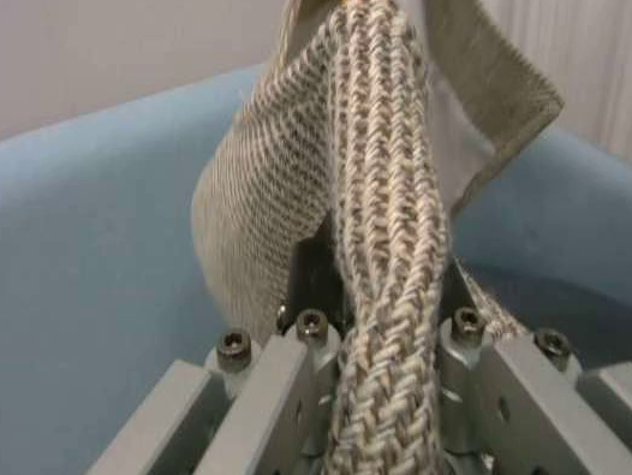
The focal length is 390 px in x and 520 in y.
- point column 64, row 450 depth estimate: 472 millimeters
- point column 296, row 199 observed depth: 162 millimeters
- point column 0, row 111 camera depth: 494 millimeters
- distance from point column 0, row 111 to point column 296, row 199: 522 millimeters
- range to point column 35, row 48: 505 millimeters
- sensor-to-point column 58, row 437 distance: 465 millimeters
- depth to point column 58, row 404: 459 millimeters
